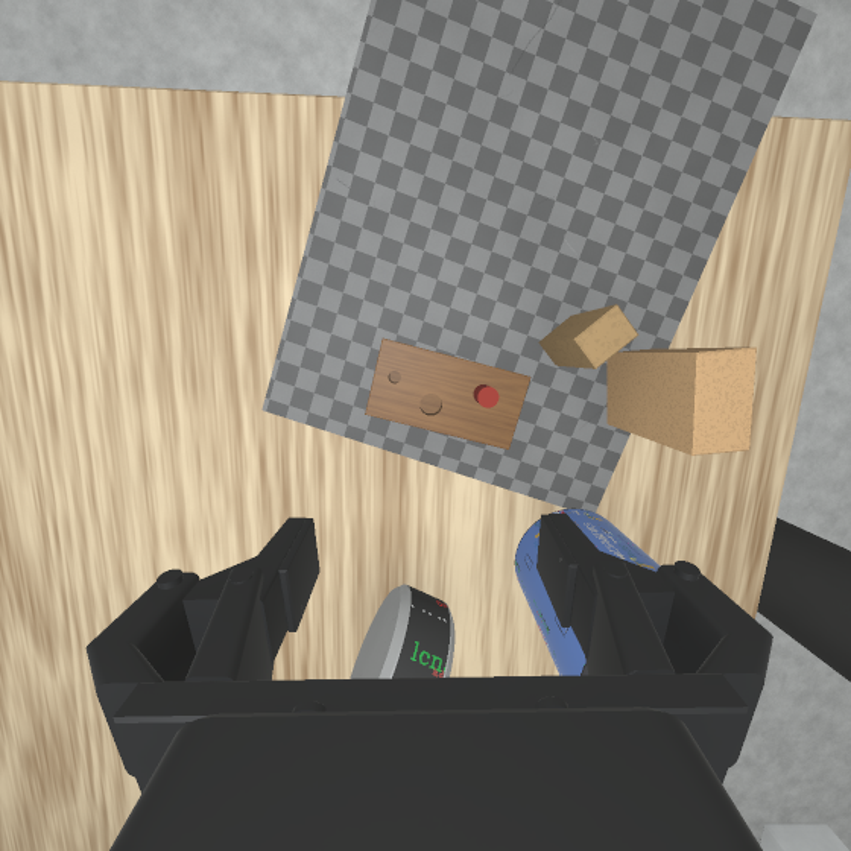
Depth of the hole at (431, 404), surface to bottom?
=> approx. 0.9 cm
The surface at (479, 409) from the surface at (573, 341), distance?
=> approx. 6.8 cm
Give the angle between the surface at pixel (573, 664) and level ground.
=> approx. 90°
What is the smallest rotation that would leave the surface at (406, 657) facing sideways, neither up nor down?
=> approx. 42°
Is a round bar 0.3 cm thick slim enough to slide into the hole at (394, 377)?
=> yep
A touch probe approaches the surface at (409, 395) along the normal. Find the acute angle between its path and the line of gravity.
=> approx. 0°
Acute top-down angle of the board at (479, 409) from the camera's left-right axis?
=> approx. 14°
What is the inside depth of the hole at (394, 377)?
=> approx. 0.9 cm
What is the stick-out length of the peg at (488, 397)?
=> approx. 1.8 cm
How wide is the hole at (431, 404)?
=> approx. 1.3 cm
